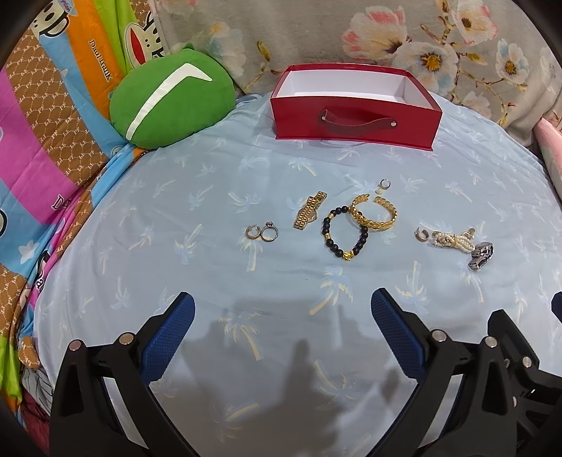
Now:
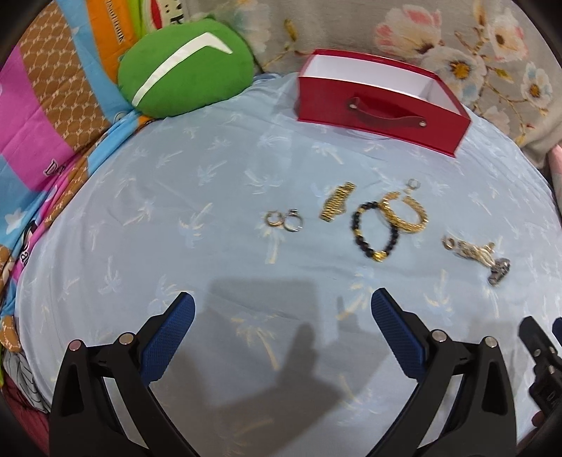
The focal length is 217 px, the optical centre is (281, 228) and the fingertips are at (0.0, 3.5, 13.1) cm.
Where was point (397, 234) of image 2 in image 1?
[367, 233]
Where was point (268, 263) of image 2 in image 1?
[249, 270]
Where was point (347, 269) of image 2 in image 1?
[317, 270]
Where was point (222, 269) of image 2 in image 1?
[211, 279]
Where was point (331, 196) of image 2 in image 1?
[303, 206]
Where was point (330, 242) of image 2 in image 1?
[302, 247]
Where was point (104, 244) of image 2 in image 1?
[113, 267]
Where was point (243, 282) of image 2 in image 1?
[229, 288]
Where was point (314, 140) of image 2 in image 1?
[290, 157]
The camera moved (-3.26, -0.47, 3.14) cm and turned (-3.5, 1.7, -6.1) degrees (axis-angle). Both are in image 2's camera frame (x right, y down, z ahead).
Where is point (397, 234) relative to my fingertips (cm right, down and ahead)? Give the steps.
In image 1: (367, 233)
Lens distortion: too large to triangulate
Estimated depth ≈ 20.3 cm
Right of the camera ≈ 12.2 cm
Down from the camera ≈ 0.6 cm
From the fingertips = (right, down, depth) − fingertips = (12.2, 0.6, 20.3) − (0.0, 3.5, 13.1) = (12.2, -2.9, 7.2) cm
Between the fingers? no
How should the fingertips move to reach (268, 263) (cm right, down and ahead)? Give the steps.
In image 1: (249, 270)
Lens distortion: small
Corrected for the turn = (249, 270) rotated by (3.5, -1.7, 6.1) degrees = (239, 253)
Shift in x = 239 − 268 = -29 px
Pixels from centre = 239 − 281 = -42 px
Depth = (focal length × move right − pixels from centre × move ahead) / shift = (217 × (-3.26) − (-42) × 3.14) / (-29) = (-707.42 − (-131.88)) / (-29) = -575.54 / (-29) = 19.8 cm
Right of the camera = (x − centre x) × depth / focal length = (268 − 281) × 19.8 / 217 = -1.2 cm
Down from the camera = (y − centre y) × depth / focal length = (263 − 228) × 19.8 / 217 = 3.2 cm
From the fingertips = (right, down, depth) − fingertips = (-1.2, 3.2, 19.8) − (0.0, 3.5, 13.1) = (-1.2, -0.3, 6.7) cm
Between the fingers? no
